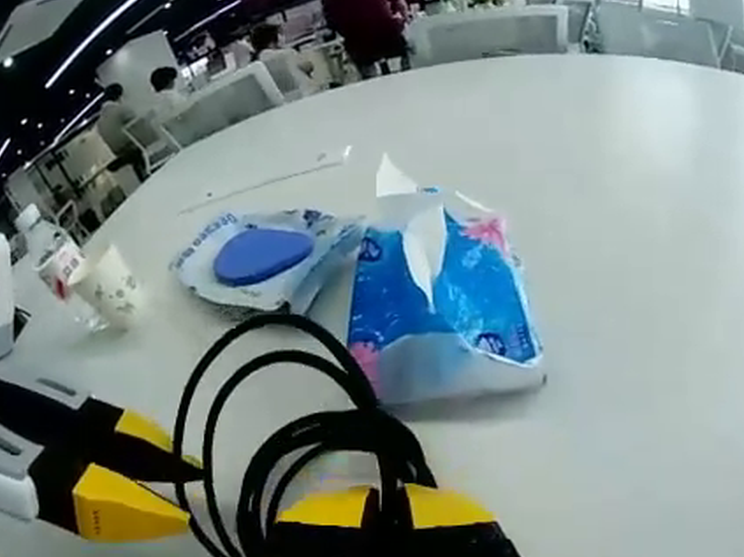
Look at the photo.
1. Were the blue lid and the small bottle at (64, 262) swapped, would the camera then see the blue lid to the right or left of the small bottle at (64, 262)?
left
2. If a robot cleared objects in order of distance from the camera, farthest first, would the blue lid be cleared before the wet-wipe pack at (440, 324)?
yes
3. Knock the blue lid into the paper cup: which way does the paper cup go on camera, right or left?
left
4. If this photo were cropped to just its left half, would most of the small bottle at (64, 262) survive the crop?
yes
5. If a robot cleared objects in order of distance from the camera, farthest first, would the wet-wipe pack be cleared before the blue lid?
no
